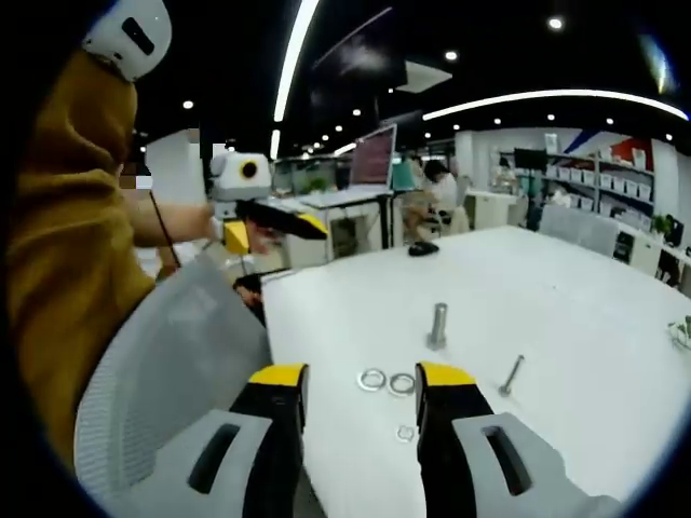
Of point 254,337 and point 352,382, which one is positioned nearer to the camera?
point 352,382

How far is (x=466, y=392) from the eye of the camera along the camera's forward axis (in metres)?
0.073

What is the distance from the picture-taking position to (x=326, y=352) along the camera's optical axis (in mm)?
285

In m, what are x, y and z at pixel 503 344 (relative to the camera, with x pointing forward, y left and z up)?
(0.248, -0.203, -0.109)

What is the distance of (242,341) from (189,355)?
11.0cm

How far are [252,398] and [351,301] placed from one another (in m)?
0.321

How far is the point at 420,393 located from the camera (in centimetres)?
8.3

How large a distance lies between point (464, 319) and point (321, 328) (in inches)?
8.52

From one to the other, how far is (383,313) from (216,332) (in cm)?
24.3

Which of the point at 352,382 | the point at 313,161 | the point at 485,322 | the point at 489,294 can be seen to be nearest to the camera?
the point at 352,382

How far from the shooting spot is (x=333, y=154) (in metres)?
3.588

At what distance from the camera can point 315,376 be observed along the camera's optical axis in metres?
0.249

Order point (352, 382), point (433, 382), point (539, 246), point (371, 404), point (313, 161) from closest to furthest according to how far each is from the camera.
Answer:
point (433, 382)
point (371, 404)
point (352, 382)
point (539, 246)
point (313, 161)

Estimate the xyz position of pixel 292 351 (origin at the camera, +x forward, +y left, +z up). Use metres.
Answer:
(0.289, 0.083, -0.119)

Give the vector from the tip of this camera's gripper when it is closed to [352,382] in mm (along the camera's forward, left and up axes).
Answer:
(111, 5, -73)

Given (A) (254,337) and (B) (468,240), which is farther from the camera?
(B) (468,240)

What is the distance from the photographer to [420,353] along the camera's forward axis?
0.872ft

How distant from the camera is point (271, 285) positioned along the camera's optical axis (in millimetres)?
464

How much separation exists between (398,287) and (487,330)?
18.2 cm

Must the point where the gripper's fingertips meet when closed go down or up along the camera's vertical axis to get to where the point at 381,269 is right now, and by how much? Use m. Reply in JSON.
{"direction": "up", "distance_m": 0.051}

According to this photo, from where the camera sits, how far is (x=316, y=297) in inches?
16.17

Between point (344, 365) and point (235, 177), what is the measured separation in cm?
26.1

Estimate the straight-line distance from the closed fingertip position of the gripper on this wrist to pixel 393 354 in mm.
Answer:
160

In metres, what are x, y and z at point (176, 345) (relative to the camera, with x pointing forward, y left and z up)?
(0.155, 0.164, -0.076)

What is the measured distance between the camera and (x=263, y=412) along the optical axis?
0.065 meters

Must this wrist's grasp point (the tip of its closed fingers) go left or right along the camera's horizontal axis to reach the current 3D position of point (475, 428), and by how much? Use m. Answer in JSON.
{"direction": "right", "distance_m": 0.033}

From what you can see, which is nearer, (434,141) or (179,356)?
(179,356)
